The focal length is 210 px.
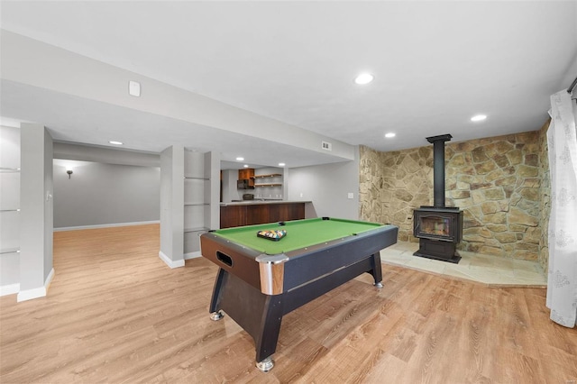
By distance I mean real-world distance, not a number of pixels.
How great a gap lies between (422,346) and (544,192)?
133 inches

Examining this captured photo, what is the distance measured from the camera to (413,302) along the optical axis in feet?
7.93

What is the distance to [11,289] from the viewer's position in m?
2.53

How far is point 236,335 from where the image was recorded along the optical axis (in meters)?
1.86

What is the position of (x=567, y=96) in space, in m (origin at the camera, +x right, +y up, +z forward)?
(2.66, 0.91, 2.03)

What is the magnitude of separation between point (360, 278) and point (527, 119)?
3.37 meters

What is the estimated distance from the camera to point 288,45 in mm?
1561

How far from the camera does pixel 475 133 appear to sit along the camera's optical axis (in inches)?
150

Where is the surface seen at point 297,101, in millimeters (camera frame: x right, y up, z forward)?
(100, 1059, 2490)

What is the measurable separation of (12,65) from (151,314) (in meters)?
2.28

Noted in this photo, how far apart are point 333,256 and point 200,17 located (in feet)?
6.29

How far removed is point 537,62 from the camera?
1747 millimetres

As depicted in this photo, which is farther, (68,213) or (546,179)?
(68,213)

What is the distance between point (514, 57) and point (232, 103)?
2618 mm

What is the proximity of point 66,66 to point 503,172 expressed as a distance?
6.27 meters

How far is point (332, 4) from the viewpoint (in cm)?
123

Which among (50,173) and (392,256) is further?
(392,256)

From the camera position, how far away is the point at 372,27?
54.8 inches

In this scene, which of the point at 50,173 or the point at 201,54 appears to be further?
the point at 50,173

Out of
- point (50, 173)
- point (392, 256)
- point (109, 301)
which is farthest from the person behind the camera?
point (392, 256)

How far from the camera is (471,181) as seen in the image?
4340 millimetres

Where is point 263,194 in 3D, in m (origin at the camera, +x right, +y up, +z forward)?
(-0.97, -0.09, 8.32)

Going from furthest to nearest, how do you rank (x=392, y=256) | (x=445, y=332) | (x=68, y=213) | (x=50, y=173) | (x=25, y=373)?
1. (x=68, y=213)
2. (x=392, y=256)
3. (x=50, y=173)
4. (x=445, y=332)
5. (x=25, y=373)
